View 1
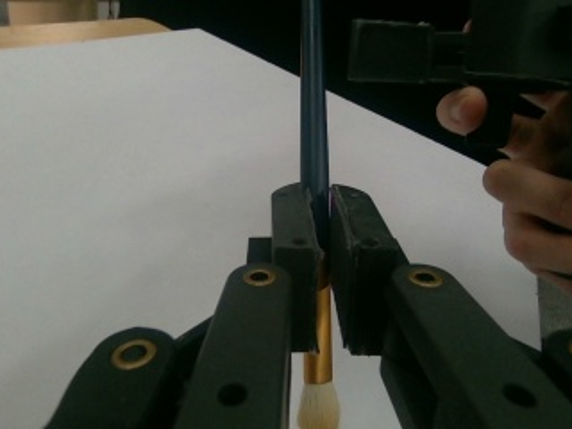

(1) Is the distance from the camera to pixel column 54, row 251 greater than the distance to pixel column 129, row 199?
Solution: No.
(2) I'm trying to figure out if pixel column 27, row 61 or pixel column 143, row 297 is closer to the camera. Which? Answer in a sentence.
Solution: Between pixel column 27, row 61 and pixel column 143, row 297, the one that comes first in depth is pixel column 143, row 297.
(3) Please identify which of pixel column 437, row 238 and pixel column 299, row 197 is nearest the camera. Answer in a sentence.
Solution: Between pixel column 437, row 238 and pixel column 299, row 197, the one more in the foreground is pixel column 299, row 197.
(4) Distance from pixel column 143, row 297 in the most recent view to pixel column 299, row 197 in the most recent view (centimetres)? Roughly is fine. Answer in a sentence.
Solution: As the crow flies, pixel column 299, row 197 in the most recent view to pixel column 143, row 297 in the most recent view is 13cm.
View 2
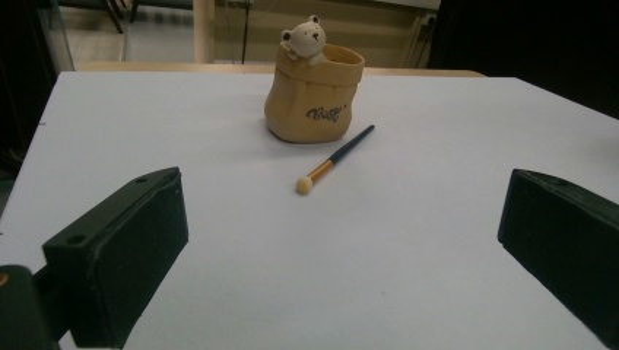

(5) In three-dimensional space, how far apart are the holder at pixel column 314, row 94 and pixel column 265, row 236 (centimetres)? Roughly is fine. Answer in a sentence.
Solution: The actual distance between the holder at pixel column 314, row 94 and pixel column 265, row 236 is close to 13cm.
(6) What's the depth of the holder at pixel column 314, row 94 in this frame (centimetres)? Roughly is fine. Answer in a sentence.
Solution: The holder at pixel column 314, row 94 has a depth from the camera of 27cm.
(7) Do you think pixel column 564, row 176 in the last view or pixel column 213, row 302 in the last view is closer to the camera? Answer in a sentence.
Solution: Of pixel column 564, row 176 in the last view and pixel column 213, row 302 in the last view, nearest the camera position is pixel column 213, row 302 in the last view.
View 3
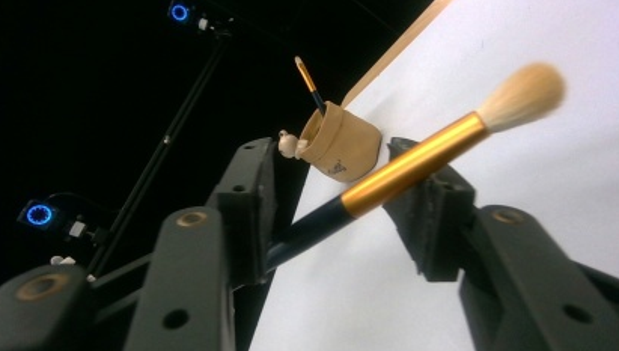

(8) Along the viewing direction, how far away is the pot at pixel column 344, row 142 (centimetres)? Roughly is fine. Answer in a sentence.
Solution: The distance between the camera and the pot at pixel column 344, row 142 comes out to 36cm.
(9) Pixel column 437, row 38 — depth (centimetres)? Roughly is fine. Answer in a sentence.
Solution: Pixel column 437, row 38 lies at roughly 36cm from the camera.
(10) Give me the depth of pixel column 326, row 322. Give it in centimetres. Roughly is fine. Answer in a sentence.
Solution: Measured from the camera, pixel column 326, row 322 is 32cm away.
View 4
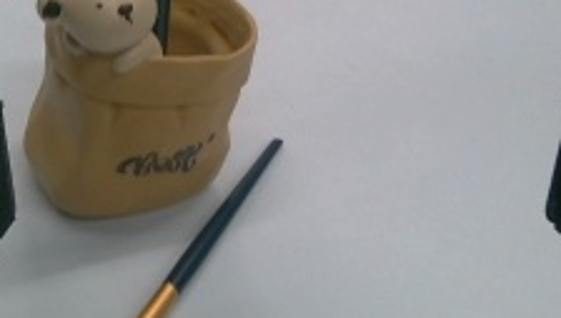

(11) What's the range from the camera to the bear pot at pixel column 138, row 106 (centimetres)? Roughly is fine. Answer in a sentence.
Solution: Looking through the camera, the bear pot at pixel column 138, row 106 is about 18cm away.
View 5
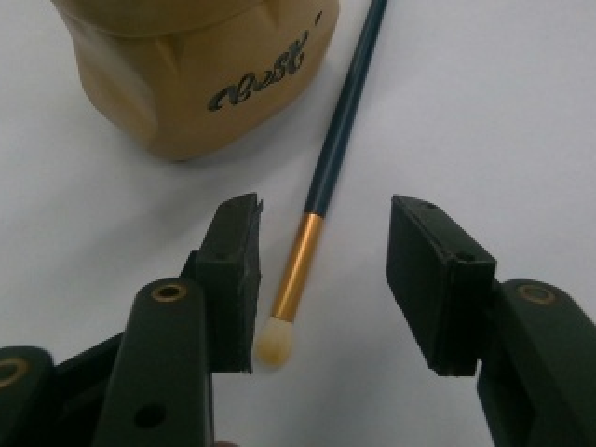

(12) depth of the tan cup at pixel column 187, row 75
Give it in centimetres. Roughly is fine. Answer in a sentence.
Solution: Looking through the camera, the tan cup at pixel column 187, row 75 is about 9cm away.
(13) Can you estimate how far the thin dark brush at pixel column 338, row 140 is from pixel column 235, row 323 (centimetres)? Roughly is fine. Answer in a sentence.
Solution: The actual distance between pixel column 235, row 323 and the thin dark brush at pixel column 338, row 140 is close to 8cm.
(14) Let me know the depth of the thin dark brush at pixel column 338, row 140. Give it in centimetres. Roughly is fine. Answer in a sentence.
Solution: Looking through the camera, the thin dark brush at pixel column 338, row 140 is about 14cm away.
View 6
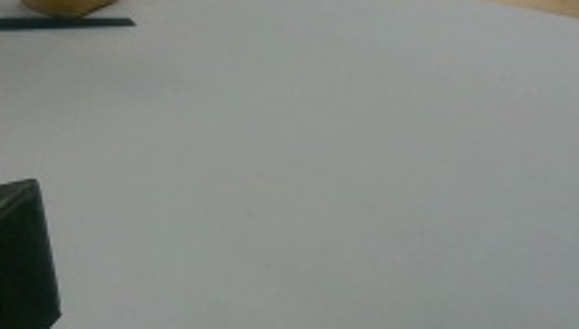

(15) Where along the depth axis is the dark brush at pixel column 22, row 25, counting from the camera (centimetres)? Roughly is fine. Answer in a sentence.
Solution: The range from the camera to the dark brush at pixel column 22, row 25 is 42cm.
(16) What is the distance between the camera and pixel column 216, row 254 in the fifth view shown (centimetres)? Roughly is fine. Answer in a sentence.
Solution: The z-distance from the camera to pixel column 216, row 254 in the fifth view shown is 8cm.
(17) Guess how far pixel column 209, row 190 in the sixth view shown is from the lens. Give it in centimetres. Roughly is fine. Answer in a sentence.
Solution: Pixel column 209, row 190 in the sixth view shown lies at roughly 26cm from the camera.
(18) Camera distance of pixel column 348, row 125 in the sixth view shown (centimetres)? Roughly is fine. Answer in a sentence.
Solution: Pixel column 348, row 125 in the sixth view shown appears at a camera distance of 30cm.
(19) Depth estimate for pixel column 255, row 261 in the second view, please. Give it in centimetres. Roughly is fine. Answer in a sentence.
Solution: Looking through the camera, pixel column 255, row 261 in the second view is about 18cm away.
